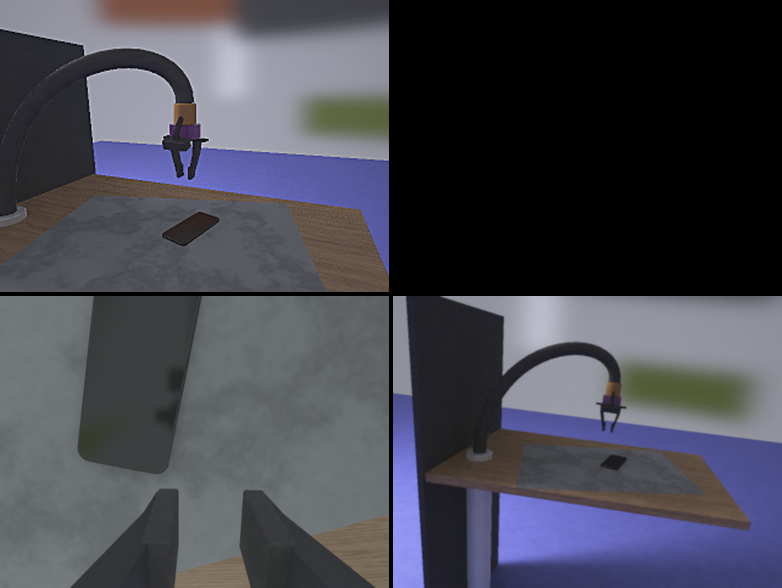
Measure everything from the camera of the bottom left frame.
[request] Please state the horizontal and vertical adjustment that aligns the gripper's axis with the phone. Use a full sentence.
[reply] Along its own axes, the gripper should go toward the phone by 2 inches to the left and 2 inches up.
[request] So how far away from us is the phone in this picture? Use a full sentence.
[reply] The range from the camera to the phone is 7 inches.
